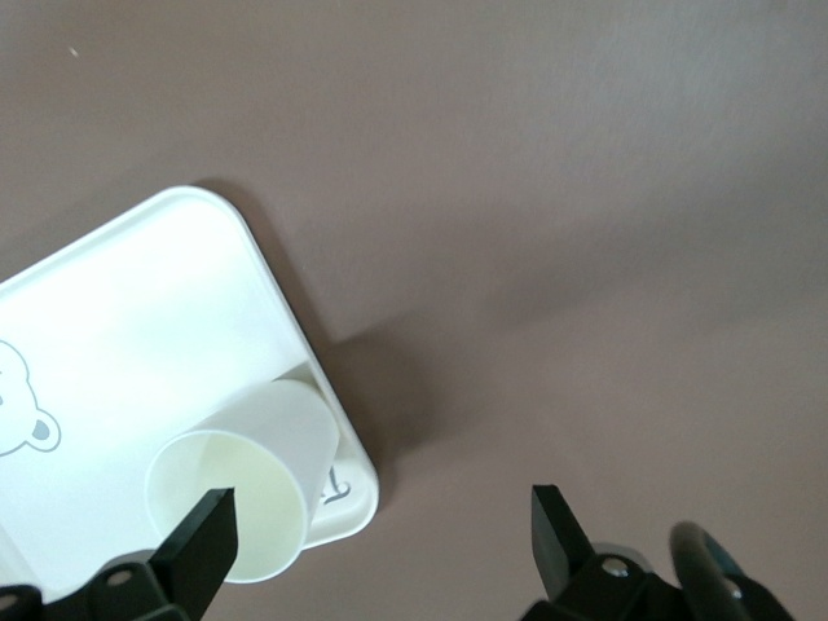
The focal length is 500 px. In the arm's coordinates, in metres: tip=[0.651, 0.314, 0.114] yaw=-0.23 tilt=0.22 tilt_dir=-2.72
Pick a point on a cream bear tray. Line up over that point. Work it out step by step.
Cream bear tray: pixel (128, 325)
Spot straight below the gripper: (432, 369)
Error right in the picture ≈ -0.176 m
Error up in the picture ≈ 0.022 m
Picture right, in the arm's axes = (cos(yaw), sin(yaw)) = (cos(-0.23), sin(-0.23)) = (0.974, -0.228)
Picture up, in the arm's axes = (-sin(yaw), cos(yaw)) = (0.228, 0.974)
Move = error right · picture right + error up · picture up = -0.176 · (0.974, -0.228) + 0.022 · (0.228, 0.974) = (-0.166, 0.062) m
Target = tip + move = (0.651, 0.314) + (-0.166, 0.062) = (0.485, 0.376) m
Length of the move = √((-0.166)² + 0.062²) = 0.177 m
Lined up before the move (within 0.02 m)? 0.177 ≥ 0.02, so no
